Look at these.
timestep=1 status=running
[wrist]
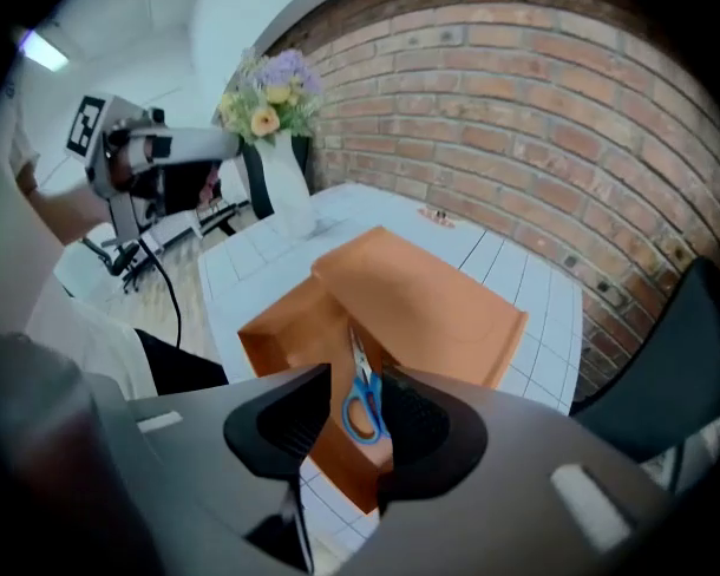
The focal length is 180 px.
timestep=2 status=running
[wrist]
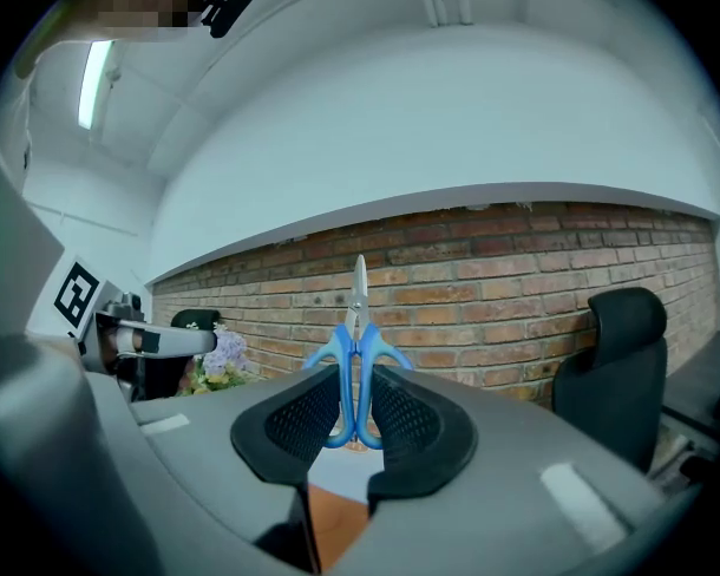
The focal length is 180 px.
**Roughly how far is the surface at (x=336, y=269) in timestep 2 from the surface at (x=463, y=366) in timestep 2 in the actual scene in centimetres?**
Best guess: 46.9cm.

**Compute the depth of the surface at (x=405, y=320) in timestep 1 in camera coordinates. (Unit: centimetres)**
Around 18.4cm.

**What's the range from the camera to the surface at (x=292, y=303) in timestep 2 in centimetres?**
It's roughly 63.1cm from the lens.

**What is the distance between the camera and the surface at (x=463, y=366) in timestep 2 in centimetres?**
About 42.0cm.

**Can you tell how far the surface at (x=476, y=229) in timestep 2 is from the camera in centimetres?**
43.7cm.

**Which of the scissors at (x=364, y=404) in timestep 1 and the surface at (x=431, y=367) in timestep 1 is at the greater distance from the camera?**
The scissors at (x=364, y=404) in timestep 1, I'd say.

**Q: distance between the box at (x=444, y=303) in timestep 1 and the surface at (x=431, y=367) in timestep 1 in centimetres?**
About 7.4cm.

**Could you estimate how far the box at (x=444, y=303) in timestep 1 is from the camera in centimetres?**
19.0cm, roughly.

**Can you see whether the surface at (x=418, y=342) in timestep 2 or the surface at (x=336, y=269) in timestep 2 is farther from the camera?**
The surface at (x=336, y=269) in timestep 2 is more distant.

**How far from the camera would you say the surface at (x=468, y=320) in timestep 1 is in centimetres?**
The surface at (x=468, y=320) in timestep 1 sits about 17.5cm away.

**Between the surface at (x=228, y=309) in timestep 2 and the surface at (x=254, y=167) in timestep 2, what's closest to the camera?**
The nearer one is the surface at (x=254, y=167) in timestep 2.

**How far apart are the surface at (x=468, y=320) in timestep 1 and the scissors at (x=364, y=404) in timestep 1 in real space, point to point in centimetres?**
I get 14.8cm.

